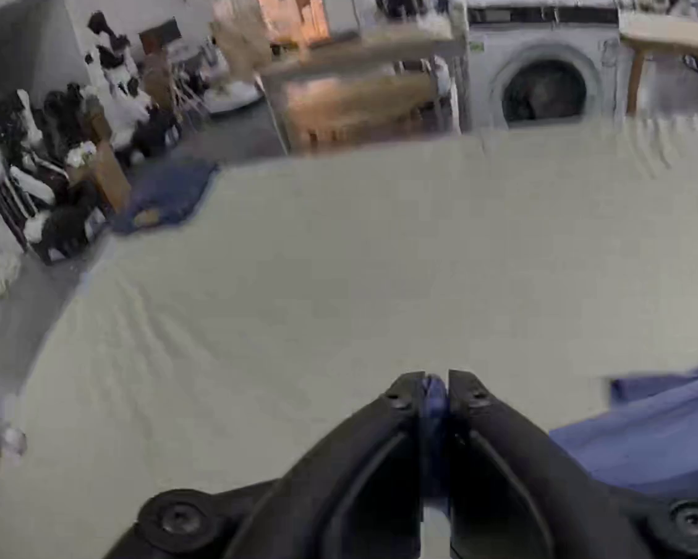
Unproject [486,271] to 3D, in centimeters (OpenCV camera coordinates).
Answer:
(19.4, -0.8, 47.6)

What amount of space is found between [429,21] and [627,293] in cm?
145.3

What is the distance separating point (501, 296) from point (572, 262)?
0.412 feet

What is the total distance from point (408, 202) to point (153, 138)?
3221 mm

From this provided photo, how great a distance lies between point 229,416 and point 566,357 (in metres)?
0.417

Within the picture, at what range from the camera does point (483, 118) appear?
3.699ft

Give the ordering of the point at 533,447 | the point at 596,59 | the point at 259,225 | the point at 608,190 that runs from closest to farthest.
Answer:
the point at 533,447
the point at 608,190
the point at 259,225
the point at 596,59

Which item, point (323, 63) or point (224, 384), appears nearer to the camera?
point (224, 384)

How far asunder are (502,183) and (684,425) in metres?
0.516

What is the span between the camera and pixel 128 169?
3.040 meters

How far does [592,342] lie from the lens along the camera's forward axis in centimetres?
35.3

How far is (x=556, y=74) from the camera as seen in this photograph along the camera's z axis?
95.3cm

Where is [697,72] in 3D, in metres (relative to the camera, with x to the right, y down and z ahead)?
(3.647, -2.123, 1.965)

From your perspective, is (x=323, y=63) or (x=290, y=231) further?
(x=323, y=63)

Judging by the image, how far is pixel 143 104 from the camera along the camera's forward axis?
2.840 metres

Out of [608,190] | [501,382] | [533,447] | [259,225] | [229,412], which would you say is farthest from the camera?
[259,225]

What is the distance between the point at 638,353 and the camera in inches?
12.56

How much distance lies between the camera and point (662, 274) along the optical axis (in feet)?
1.202

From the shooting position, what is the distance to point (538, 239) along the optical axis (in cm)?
48.7

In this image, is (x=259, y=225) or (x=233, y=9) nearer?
(x=259, y=225)

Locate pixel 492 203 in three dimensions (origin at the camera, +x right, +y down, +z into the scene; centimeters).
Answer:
(25.1, -13.1, 57.2)

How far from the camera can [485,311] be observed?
17.07 inches

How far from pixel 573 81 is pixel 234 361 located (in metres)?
1.359
